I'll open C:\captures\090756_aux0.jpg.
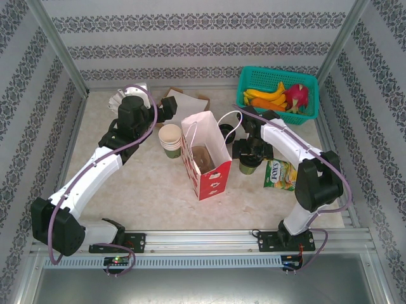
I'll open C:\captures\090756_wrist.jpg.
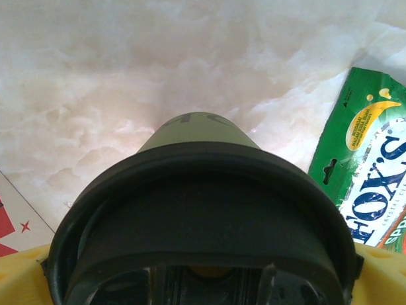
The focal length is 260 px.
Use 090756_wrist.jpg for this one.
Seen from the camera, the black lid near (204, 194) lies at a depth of 0.064 meters.
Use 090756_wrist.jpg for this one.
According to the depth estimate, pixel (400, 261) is 0.072 meters from the camera.
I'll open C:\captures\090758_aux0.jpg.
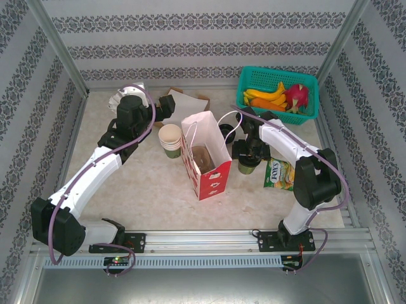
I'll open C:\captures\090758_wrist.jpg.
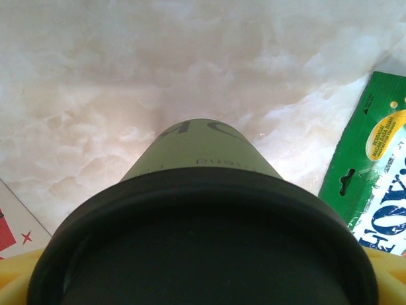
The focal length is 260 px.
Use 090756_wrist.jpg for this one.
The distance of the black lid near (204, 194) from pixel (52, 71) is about 0.142 meters.
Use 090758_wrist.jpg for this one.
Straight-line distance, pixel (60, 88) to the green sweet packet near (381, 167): 0.189 meters.
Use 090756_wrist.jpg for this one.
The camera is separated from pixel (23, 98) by 0.160 meters.
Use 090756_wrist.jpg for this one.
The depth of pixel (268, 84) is 0.162 meters.
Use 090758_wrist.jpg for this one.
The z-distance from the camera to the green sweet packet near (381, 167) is 0.145 meters.
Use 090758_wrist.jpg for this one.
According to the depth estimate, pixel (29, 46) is 0.140 meters from the camera.
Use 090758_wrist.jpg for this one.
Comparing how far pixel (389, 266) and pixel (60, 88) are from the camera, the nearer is pixel (389, 266).
